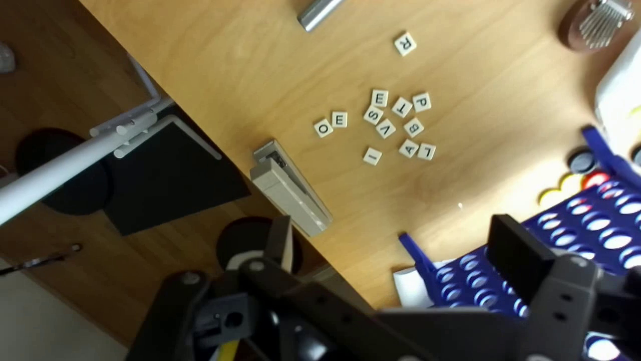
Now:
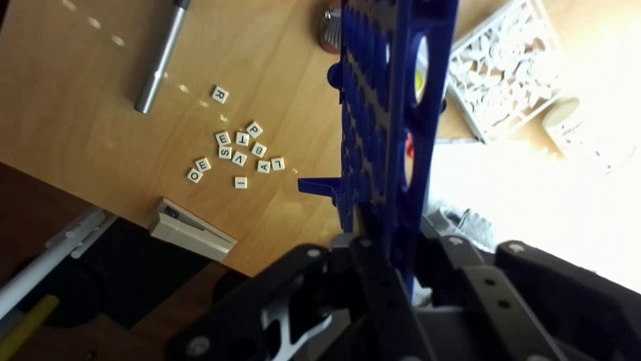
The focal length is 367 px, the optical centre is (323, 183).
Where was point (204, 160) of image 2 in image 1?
[344, 115]
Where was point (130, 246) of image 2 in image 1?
[156, 155]
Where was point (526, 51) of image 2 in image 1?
out of view
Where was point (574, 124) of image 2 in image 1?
out of view
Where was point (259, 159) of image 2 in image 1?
[408, 138]
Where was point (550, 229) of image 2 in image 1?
out of view
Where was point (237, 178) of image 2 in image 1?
[370, 150]
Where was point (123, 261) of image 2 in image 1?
[143, 167]
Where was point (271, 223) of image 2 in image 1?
[380, 214]
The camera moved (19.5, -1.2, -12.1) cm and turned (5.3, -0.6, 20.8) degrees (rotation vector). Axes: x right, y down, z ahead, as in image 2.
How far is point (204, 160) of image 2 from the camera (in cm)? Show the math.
Match in image 1: (344, 115)
Lens distortion: small
Without the rotation = (344, 115) rotated by (-5.3, 0.6, -20.8) degrees = (328, 145)
Shift in x = 328 - 204 = 124 px
Pixels from centre = 328 - 323 = 5 px
Depth = (focal length · move right - pixels from centre · move ahead) / shift = (367 · 19.5 - 5 · (-12.1)) / 124 = (7156.5 - (-60.5)) / 124 = 7217 / 124 = 58.2 cm
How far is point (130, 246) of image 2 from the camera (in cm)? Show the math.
Match in image 1: (156, 155)
Lens distortion: small
Without the rotation = (156, 155) rotated by (-5.3, 0.6, -20.8) degrees = (167, 249)
Shift in x = 167 - 130 = 37 px
Pixels from centre = 167 - 323 = -156 px
Depth = (focal length · move right - pixels from centre · move ahead) / shift = (367 · 19.5 - (-156) · (-12.1)) / 37 = (7156.5 - 1887.6) / 37 = 5268.9 / 37 = 142.4 cm
